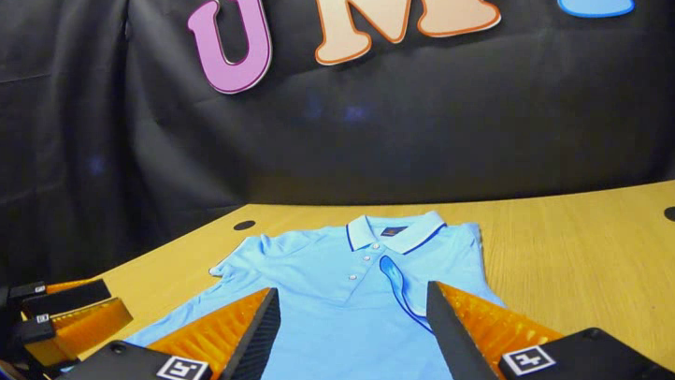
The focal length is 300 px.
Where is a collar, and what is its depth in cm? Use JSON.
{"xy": [427, 223], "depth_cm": 48.5}
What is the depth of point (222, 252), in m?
0.510
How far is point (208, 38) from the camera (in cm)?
65.5
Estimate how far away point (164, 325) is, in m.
0.290
